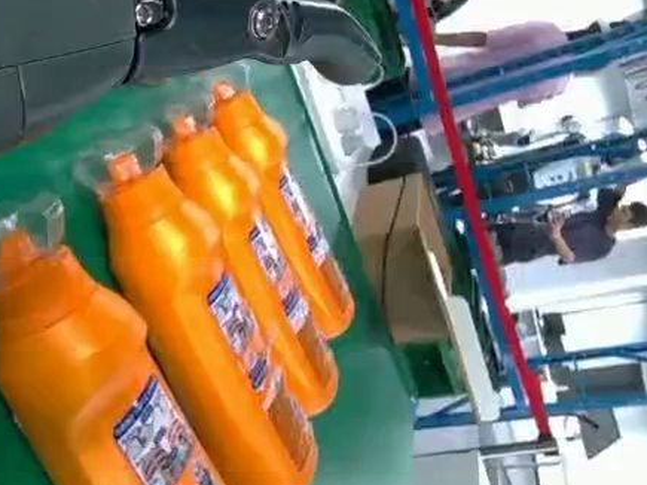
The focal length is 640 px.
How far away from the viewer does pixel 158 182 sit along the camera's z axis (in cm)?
40.8

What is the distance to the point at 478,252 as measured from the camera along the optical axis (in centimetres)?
260.5

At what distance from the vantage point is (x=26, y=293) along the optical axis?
288mm

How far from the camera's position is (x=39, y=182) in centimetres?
37.0

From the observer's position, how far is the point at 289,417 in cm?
50.4
